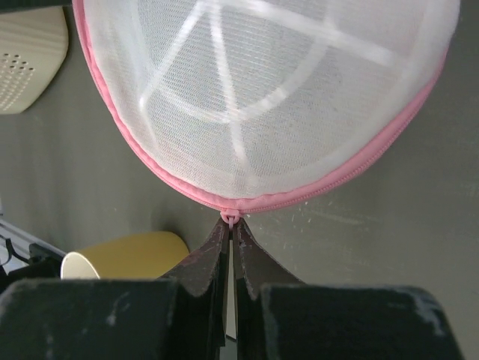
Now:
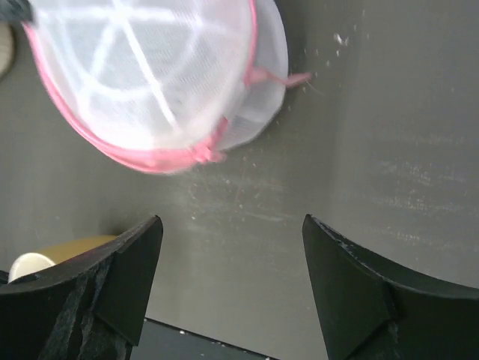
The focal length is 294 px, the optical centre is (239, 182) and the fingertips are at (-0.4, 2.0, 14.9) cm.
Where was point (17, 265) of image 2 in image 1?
[64, 263]
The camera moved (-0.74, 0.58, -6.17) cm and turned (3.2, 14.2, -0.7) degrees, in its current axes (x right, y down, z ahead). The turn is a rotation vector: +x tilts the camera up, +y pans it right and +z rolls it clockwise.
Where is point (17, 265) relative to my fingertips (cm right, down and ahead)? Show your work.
Same point in image 1: (64, 263)
Lens distortion: small
Corrected for the turn = (64, 263) rotated by (-3.2, -14.2, 0.7) degrees = (-61, 298)
Parallax in x = -61 − 17 = -78 px
Pixels from centre = -61 − 239 = -300 px
Depth = (focal length × move right − pixels from centre × move ahead) ÷ parallax = (294 × (-0.74) − (-300) × (-6.17)) ÷ (-78) = (-217.56 − 1851) ÷ (-78) = -2068.56 ÷ (-78) = 26.5 cm
Right of the camera ≈ -20.3 cm
Down from the camera ≈ 7.6 cm
Offset = (right, down, depth) − fingertips = (-20.3, 7.6, 26.5) − (-0.4, 2.0, 14.9) = (-19.9, 5.6, 11.6) cm
Between the fingers? no
